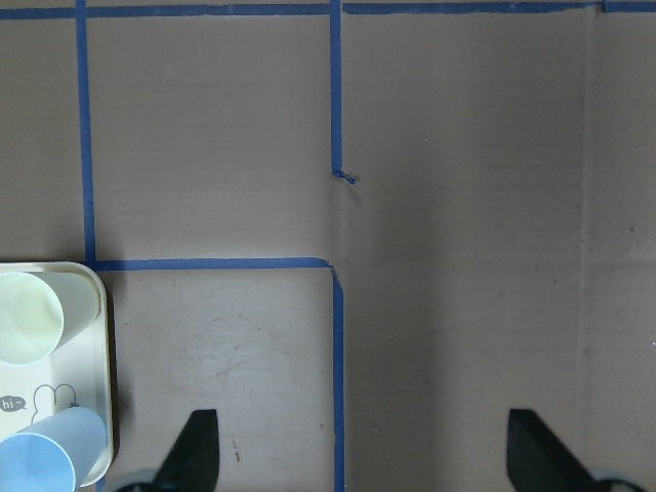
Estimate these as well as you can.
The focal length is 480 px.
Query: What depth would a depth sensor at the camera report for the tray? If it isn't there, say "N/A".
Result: 18.5 in
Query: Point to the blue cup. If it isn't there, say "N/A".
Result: 46,461
